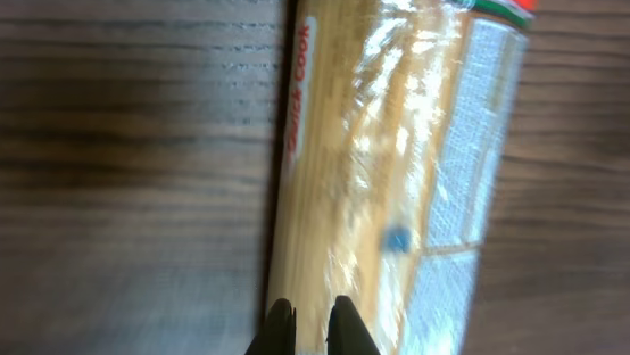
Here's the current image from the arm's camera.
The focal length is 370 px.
Estimate the camera's range to the spot at [187, 163]. Give it in centimeters. No need to be exact. Number only.
13

how far is it the spot at [465, 281] to the spot at [242, 245]
Give it in centimeters. No need to be exact. Number only.
8

How far away from the viewer does the spot at [465, 281] sit (centimeters)? No need to be exact. Number only.
14

Is the spot at [459, 289] more distant from the camera than 20 cm?
nope

